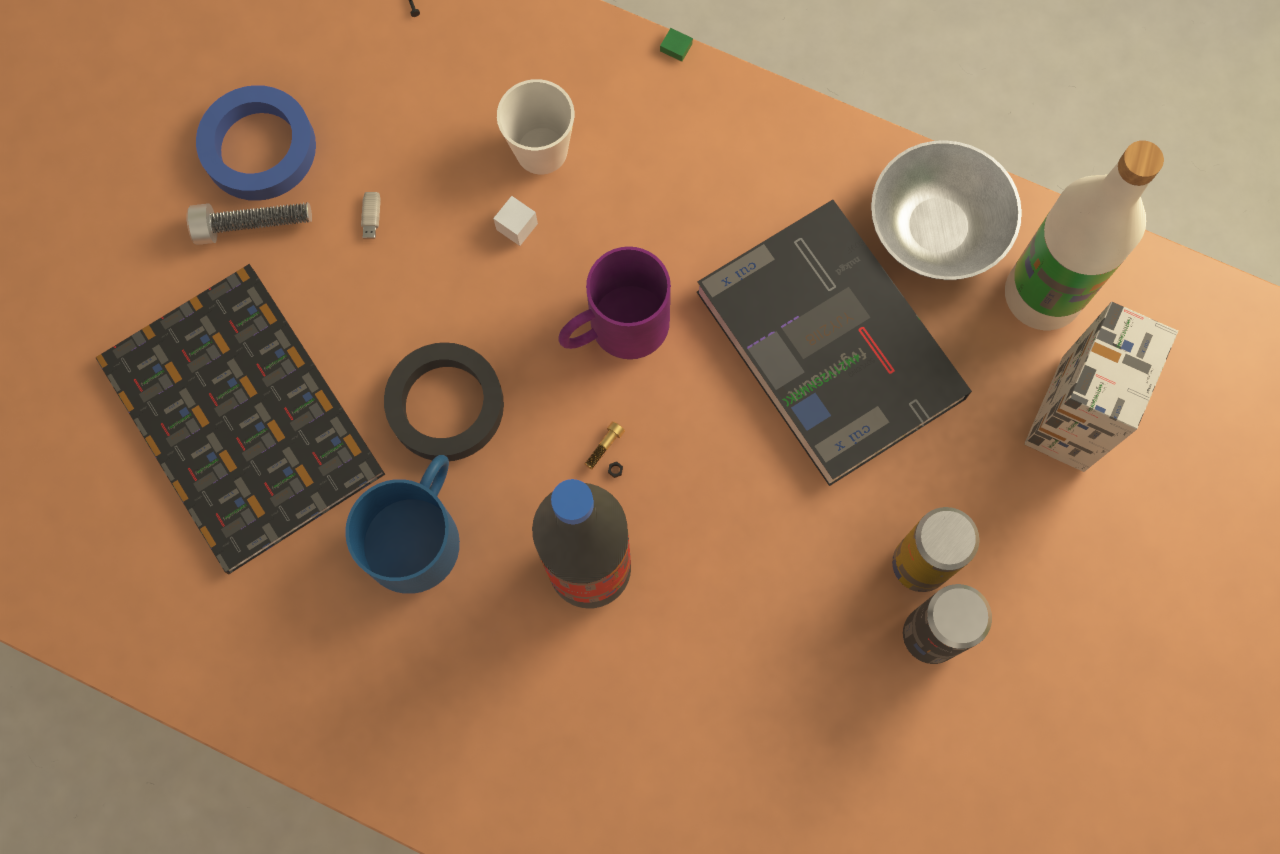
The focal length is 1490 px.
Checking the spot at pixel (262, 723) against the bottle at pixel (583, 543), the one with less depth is the bottle at pixel (583, 543).
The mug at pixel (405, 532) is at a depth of 1.37 meters.
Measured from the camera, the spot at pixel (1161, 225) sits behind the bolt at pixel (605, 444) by 0.92 meters.
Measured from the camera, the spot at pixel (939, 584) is 1.32 meters away.
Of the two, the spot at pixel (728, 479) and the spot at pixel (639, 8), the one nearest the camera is the spot at pixel (728, 479).
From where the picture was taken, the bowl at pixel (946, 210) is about 1.45 meters away.
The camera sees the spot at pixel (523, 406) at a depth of 1.40 meters.
